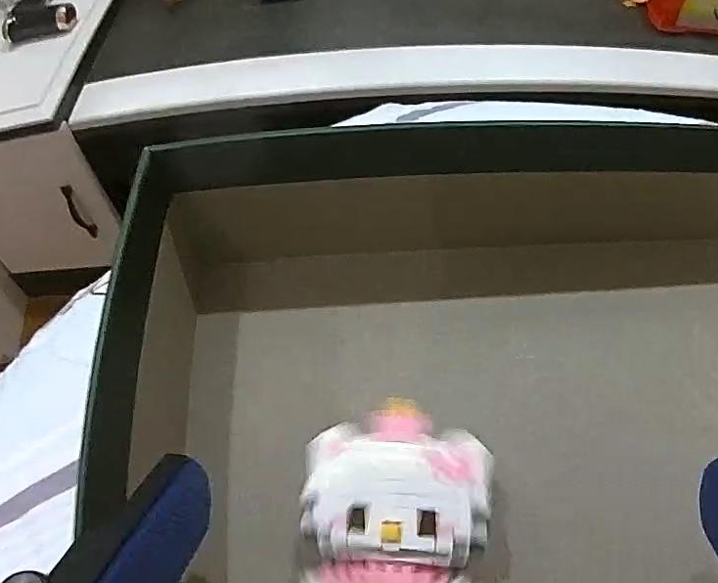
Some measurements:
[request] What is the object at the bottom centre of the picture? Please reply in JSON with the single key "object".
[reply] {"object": "white and pink cat-like toy figure"}
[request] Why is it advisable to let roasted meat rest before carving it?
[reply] Resting allows the juices to redistribute, so that the meat remains moist when it is carved.
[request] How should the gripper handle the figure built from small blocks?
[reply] Gently, with light, even pressure.
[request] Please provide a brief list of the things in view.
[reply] Toy figure, open box, gripper fingers, cabinet door, pale cloth
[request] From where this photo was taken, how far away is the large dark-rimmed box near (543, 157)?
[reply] 6.3 inches
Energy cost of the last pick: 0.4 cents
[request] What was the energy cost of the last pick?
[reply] 0.4 cents
